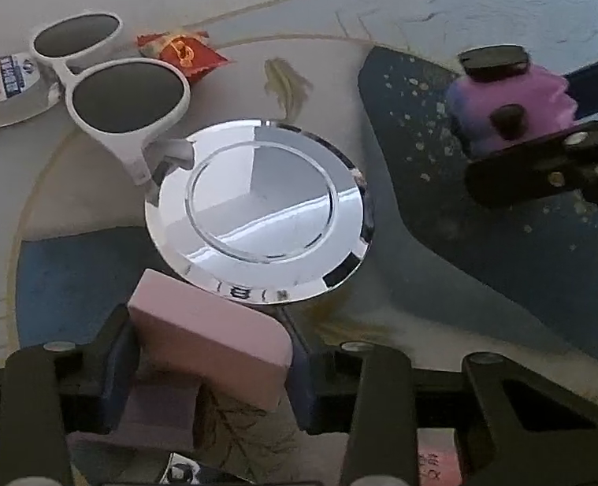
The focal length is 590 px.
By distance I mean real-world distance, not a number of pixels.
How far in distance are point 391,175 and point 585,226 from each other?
90 millimetres

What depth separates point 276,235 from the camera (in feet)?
0.596

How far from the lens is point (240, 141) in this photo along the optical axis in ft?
0.660

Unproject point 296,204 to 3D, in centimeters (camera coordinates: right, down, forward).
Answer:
(-0.1, -1.2, 19.0)

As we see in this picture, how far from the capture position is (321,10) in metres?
0.293

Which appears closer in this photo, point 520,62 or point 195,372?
point 195,372

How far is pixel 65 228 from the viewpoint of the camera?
0.199m

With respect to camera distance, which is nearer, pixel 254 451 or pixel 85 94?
pixel 254 451

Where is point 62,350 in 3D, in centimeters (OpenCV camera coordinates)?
(-4.3, 2.1, 10.3)

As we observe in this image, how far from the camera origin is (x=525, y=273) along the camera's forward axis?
217 mm

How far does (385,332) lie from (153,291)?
90 mm

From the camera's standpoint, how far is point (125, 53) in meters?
0.253

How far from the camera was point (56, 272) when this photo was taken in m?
0.189

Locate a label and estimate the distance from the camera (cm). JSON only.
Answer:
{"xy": [12, 76], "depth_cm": 21.5}

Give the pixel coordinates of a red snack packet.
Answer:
[183, 51]

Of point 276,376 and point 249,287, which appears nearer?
point 276,376

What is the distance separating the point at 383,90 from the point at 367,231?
0.327 feet

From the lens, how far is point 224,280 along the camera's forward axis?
171mm

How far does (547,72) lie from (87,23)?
7.48 inches

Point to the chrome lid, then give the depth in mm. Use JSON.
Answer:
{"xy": [261, 217], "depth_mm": 185}

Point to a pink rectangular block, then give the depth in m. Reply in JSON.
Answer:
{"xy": [214, 339], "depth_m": 0.128}
